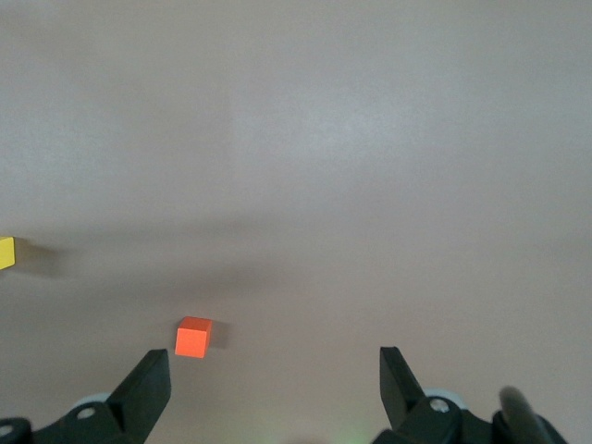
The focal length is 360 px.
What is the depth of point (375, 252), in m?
0.644
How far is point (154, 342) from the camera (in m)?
0.656
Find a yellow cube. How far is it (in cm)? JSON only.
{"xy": [6, 242], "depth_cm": 60.1}
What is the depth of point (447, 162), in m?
0.624
